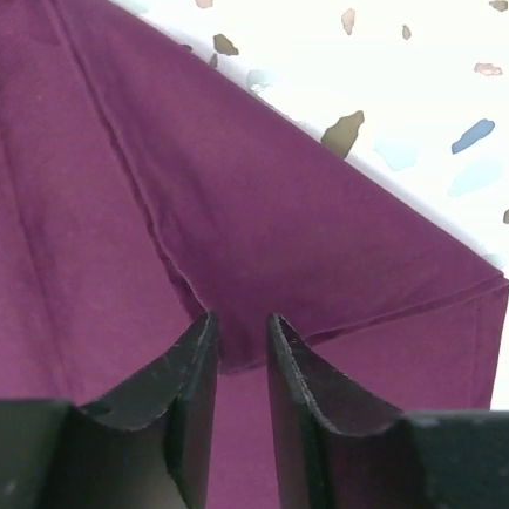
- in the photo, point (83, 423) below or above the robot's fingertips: below
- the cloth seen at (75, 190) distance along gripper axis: 2.5 in
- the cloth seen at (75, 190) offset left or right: left by 2.7 in
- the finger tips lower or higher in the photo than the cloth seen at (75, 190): lower
